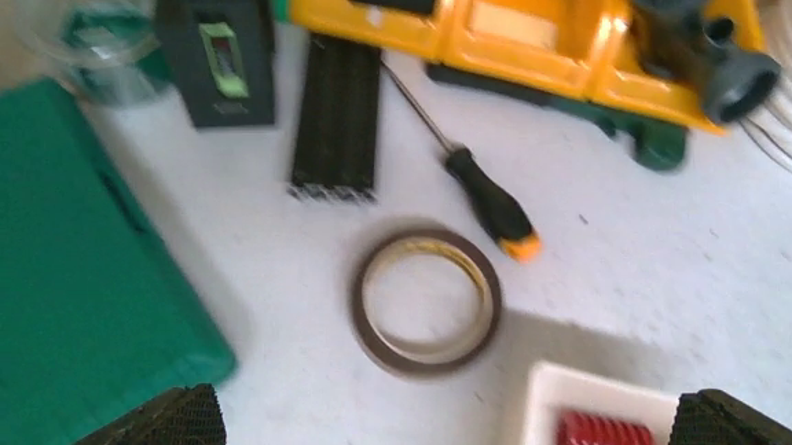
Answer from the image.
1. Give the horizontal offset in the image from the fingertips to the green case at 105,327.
18.1 cm to the left or so.
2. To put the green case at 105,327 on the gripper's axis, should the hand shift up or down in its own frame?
To aim directly at the green case at 105,327, the end effector must shift, in its own frame, down.
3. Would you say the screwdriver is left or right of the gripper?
My answer: right.
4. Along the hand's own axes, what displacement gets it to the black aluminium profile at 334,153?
Move the gripper 8.4 cm to the left, 4.1 cm down and 29.2 cm forward.
